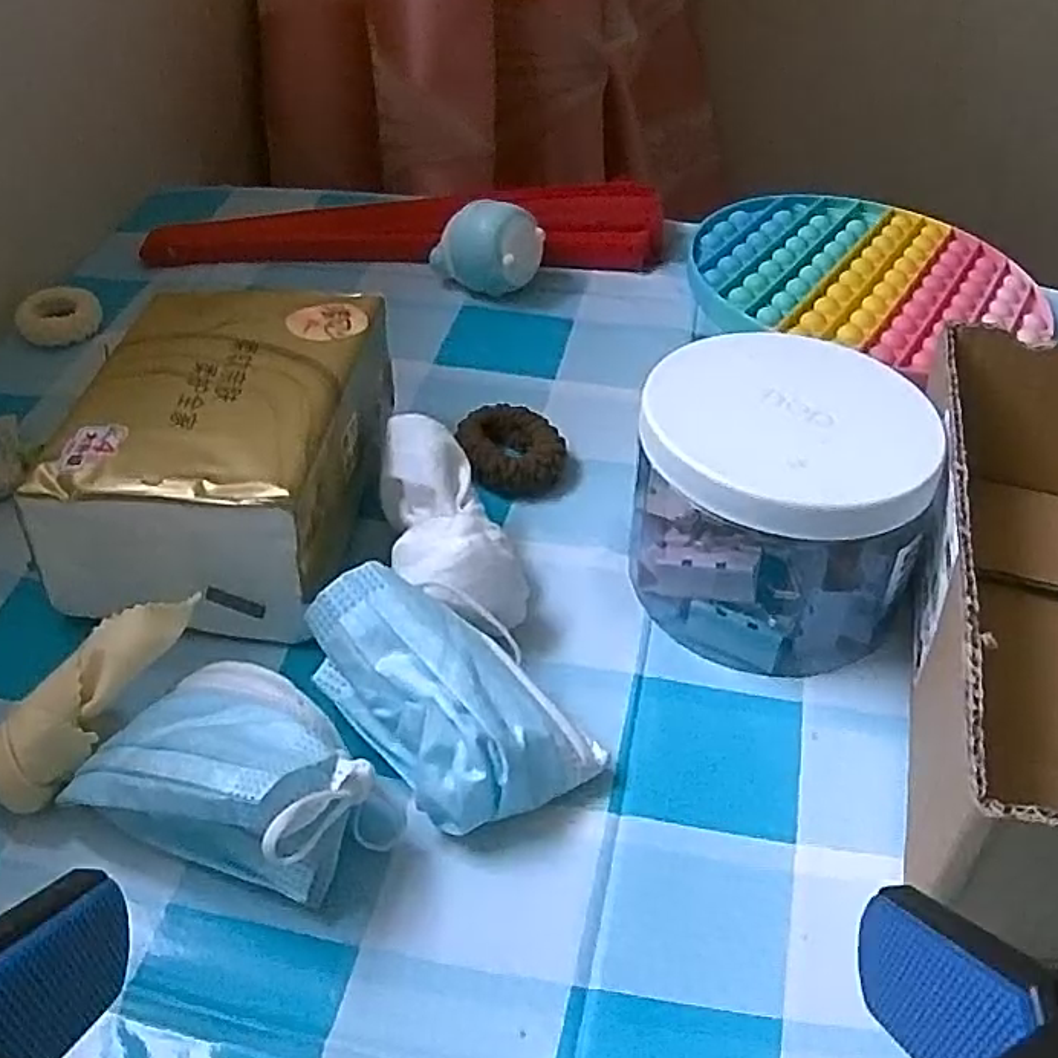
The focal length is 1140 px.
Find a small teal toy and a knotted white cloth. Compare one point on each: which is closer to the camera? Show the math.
Small teal toy: pixel (488, 245), depth ≈ 50.3 cm
Knotted white cloth: pixel (453, 514), depth ≈ 35.4 cm
Comparison: 35.4 < 50.3
Answer: knotted white cloth
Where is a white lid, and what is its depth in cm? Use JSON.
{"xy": [778, 508], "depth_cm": 31.1}
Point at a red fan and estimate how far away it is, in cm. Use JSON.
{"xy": [412, 223], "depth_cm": 55.6}
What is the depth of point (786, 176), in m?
1.181
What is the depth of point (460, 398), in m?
0.466
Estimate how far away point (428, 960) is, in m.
0.279
